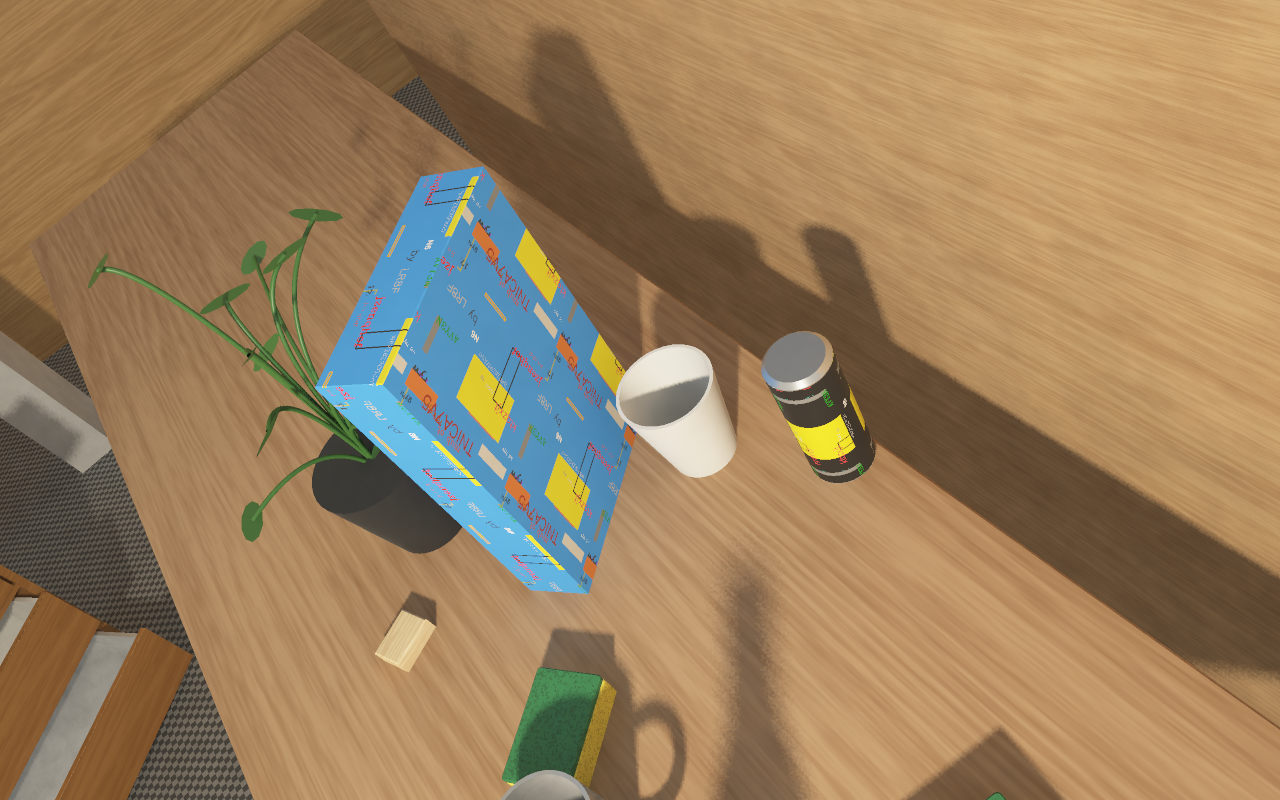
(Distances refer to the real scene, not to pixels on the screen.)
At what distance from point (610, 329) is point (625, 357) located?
0.05 metres

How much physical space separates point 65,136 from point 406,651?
252.4 centimetres

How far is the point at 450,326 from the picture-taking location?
71.5 cm

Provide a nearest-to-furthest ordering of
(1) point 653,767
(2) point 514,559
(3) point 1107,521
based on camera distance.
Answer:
1. (1) point 653,767
2. (2) point 514,559
3. (3) point 1107,521

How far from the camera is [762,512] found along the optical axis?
84.2cm

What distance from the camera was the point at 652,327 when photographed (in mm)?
1019

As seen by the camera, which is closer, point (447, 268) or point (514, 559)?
point (447, 268)

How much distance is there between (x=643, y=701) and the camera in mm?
787

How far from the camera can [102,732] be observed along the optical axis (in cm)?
190.8

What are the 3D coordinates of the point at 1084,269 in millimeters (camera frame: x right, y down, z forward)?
(289, -85, 683)

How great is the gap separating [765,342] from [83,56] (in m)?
2.24

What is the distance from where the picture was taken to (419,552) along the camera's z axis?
3.169ft

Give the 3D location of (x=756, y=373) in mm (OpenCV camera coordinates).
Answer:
(103, -23, 931)

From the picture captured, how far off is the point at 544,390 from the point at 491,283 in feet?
0.33

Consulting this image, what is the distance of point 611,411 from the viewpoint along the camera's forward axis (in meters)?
0.91

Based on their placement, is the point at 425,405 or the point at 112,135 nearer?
the point at 425,405

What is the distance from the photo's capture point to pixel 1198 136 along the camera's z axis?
51.9cm
